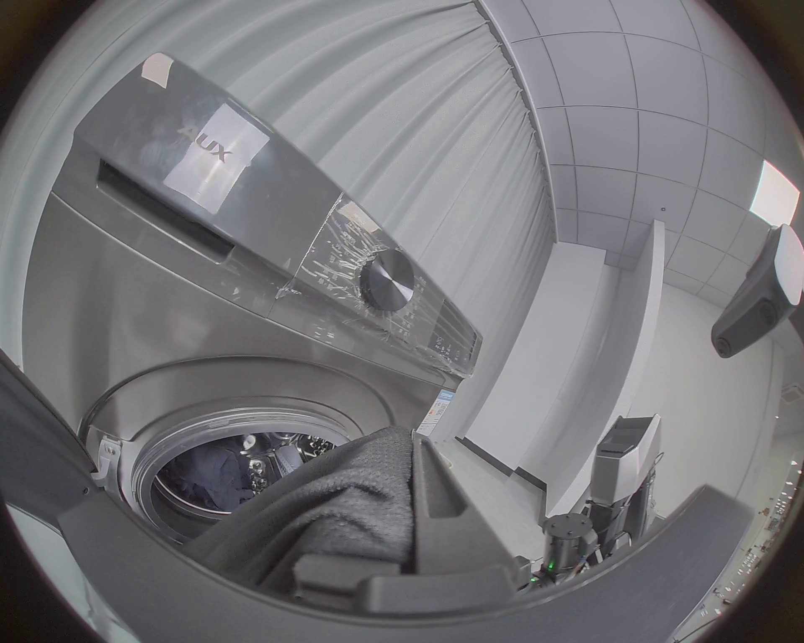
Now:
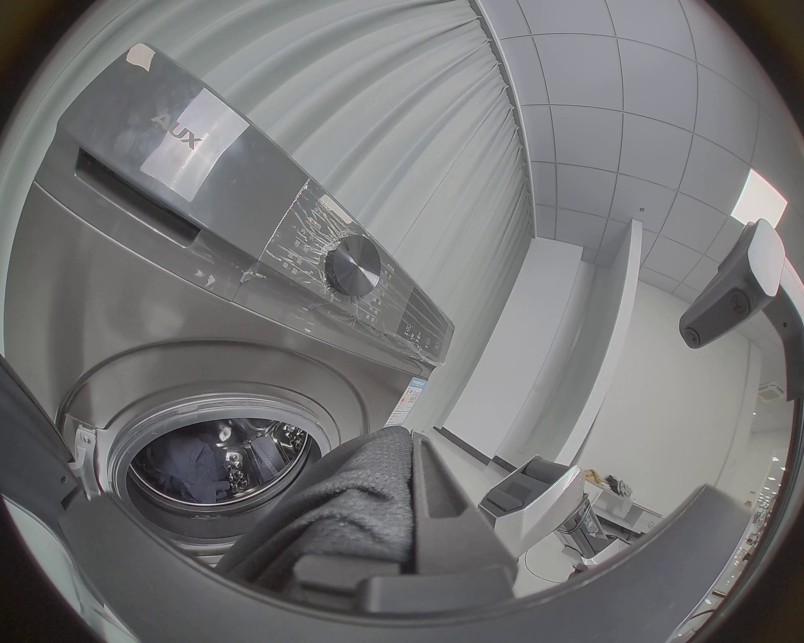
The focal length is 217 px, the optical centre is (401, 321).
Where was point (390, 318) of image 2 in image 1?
[422, 332]
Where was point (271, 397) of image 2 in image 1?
[303, 411]
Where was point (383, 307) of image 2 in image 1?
[415, 321]
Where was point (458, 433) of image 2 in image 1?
[480, 443]
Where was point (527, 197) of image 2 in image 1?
[547, 201]
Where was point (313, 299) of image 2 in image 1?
[348, 315]
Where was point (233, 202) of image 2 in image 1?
[267, 217]
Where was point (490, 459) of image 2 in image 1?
[513, 470]
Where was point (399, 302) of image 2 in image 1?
[431, 315]
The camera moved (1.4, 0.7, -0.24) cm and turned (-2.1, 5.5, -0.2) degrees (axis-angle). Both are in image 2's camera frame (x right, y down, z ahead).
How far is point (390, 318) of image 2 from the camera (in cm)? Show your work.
Match in image 1: (422, 332)
Lens distortion: small
Without the rotation = (422, 332) rotated by (2.1, -5.5, 0.2) degrees = (401, 324)
Shift in x = 401 - 390 = 11 px
Pixels from centre = 401 - 401 = 0 px
Depth = (focal length * move right - pixels from centre * move ahead) / shift = (217 * 1.4 - 0 * (-0.24)) / 11 = (303.8 - 0) / 11 = 303.8 / 11 = 27.6 cm
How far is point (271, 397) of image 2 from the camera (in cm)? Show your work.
Match in image 1: (303, 411)
Lens distortion: too large to triangulate
Depth by eye ≈ 20.7 cm
